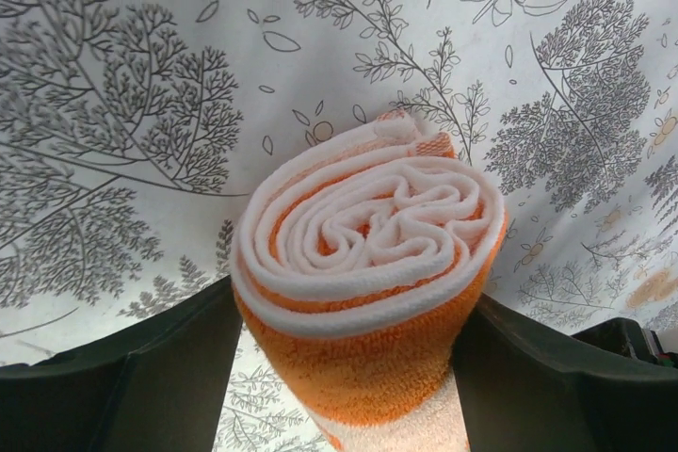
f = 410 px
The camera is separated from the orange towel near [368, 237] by 11.0 cm.
